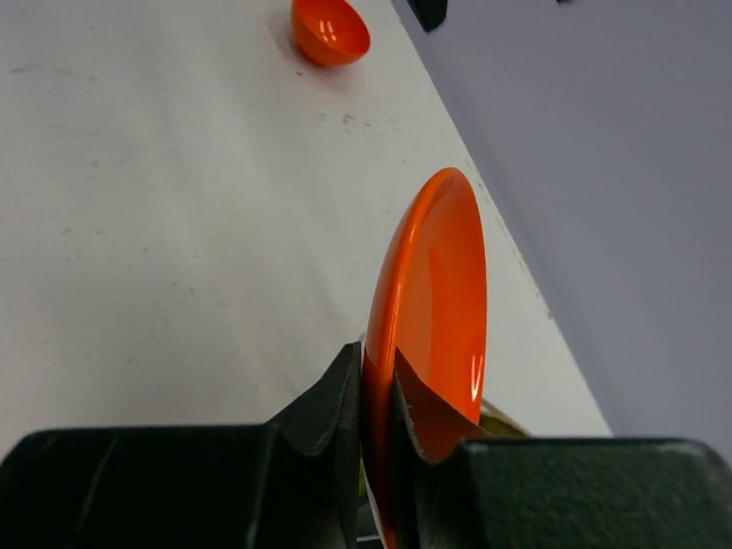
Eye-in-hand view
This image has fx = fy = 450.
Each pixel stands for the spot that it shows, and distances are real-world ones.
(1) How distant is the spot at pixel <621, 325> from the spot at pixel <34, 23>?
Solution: 76.5cm.
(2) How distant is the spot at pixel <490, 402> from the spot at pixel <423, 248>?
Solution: 39.9cm.
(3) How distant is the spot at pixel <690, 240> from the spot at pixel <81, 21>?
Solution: 72.1cm.
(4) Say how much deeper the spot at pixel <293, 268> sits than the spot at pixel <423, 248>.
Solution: 25.7cm.
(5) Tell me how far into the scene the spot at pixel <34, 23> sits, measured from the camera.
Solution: 39.5cm.
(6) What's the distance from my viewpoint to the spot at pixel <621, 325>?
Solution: 64.9cm.
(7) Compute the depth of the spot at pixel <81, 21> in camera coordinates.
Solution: 42.2cm.
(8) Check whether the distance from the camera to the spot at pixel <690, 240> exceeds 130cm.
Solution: No.
